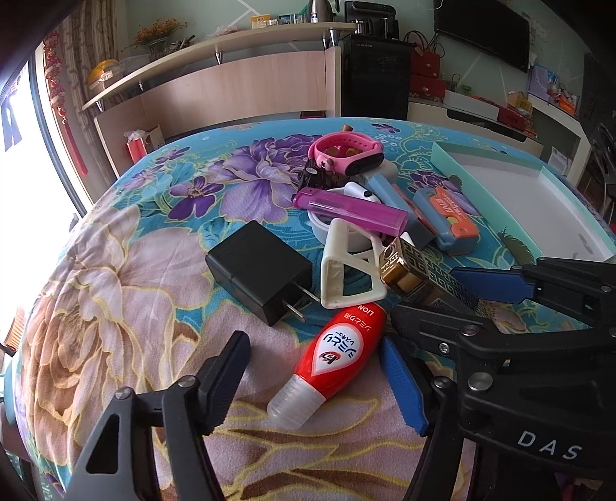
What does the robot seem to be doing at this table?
Picking small items from a pile
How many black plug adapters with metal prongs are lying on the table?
Just one
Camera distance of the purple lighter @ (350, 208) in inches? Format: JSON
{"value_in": 5.7}
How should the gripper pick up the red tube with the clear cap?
Grip it gently around the red body so that it isn't squeezed hard and the cap stays on.
